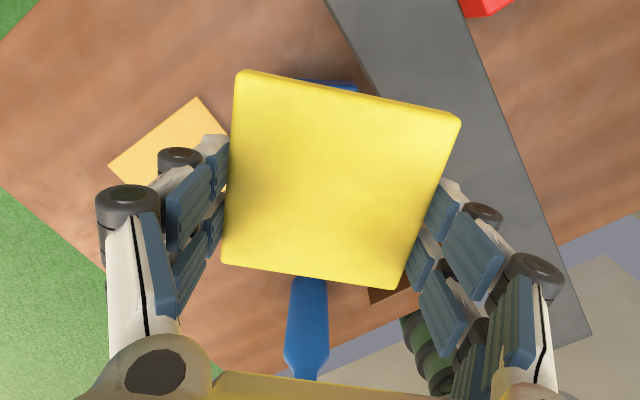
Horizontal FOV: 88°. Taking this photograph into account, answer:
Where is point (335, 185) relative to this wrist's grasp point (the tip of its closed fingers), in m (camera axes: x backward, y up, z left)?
(0.008, 0.013, -0.004)

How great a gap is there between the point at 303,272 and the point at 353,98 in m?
0.085

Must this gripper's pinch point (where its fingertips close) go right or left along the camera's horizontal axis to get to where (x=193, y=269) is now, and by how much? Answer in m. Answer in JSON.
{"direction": "left", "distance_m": 0.048}

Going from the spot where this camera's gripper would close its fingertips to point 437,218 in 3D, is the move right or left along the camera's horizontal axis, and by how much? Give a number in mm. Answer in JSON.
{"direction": "right", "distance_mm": 47}

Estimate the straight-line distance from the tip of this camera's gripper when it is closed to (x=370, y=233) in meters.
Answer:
0.023

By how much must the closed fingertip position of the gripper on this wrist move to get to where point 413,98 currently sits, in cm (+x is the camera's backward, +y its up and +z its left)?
(-5.3, 6.9, -5.5)

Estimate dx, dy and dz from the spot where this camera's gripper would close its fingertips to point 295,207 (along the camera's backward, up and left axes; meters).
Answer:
(0.003, 0.004, 0.013)

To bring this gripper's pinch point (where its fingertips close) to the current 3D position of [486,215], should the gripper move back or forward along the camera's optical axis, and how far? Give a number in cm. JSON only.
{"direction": "back", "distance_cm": 2.6}

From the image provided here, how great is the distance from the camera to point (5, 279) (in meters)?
1.453

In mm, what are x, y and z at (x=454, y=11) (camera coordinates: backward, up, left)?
(-181, 103, -74)

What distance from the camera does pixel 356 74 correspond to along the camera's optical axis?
0.336m

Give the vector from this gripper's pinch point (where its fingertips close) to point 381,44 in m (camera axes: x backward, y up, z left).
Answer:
(-0.039, 0.096, -0.033)

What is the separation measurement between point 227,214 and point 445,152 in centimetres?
9.7

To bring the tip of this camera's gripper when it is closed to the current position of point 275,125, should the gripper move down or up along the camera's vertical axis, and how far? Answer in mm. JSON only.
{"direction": "up", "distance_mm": 36}

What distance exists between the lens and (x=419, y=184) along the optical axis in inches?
5.53

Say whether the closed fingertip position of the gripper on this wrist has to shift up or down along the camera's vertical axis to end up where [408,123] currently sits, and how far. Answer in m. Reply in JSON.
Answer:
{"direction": "up", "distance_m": 0.037}

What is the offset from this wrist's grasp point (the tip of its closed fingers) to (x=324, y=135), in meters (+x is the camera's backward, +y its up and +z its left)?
(0.018, 0.032, 0.000)

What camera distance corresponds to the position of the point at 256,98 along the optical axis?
0.408 feet

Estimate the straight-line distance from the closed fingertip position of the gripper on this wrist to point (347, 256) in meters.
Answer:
0.024

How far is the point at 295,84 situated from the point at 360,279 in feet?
0.317
